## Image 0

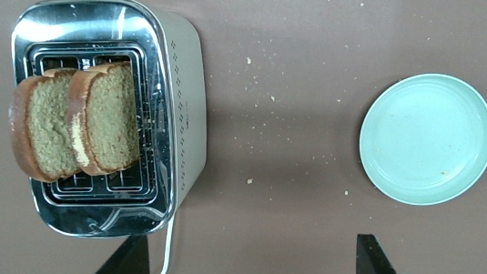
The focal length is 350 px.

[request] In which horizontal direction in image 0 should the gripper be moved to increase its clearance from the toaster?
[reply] Right
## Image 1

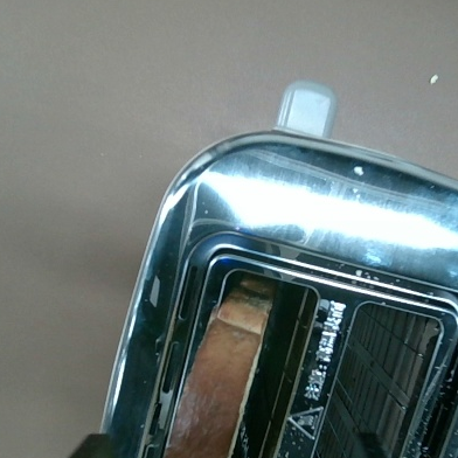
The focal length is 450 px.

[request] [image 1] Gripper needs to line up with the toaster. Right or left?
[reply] Right
